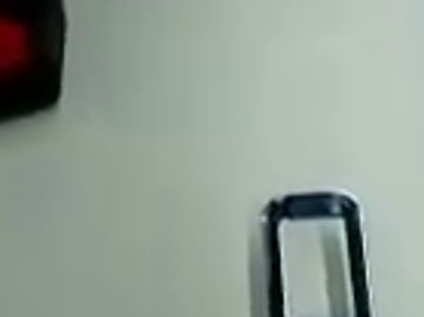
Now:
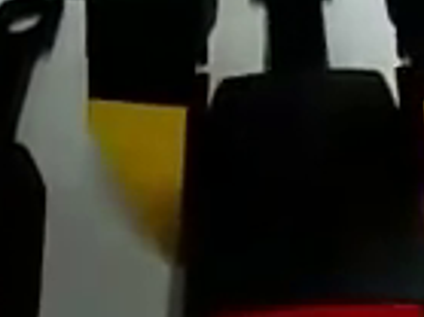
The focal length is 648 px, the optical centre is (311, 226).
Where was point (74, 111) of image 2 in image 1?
out of view
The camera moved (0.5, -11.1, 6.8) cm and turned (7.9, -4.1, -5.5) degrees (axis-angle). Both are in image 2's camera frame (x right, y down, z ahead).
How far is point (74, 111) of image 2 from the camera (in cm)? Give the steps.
In image 1: out of view, so can't triangulate
Estimated depth: about 18.6 cm
